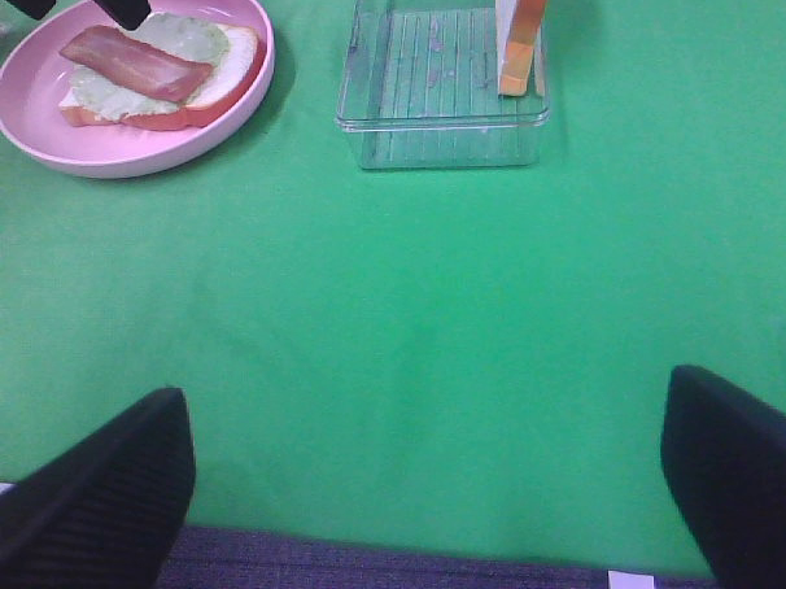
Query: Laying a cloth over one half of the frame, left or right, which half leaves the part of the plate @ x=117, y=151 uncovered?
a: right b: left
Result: a
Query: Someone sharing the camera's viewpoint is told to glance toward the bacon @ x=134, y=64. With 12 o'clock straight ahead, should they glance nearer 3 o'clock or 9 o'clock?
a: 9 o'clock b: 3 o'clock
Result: a
